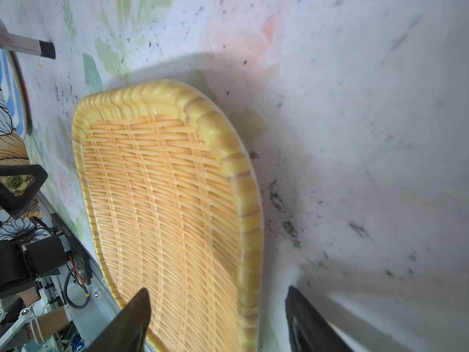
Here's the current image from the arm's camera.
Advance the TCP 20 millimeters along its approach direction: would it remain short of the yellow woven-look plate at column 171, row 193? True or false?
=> True
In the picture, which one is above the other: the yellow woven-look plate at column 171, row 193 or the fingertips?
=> The yellow woven-look plate at column 171, row 193
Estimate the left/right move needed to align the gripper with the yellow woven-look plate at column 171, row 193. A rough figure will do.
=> 3 centimeters to the left
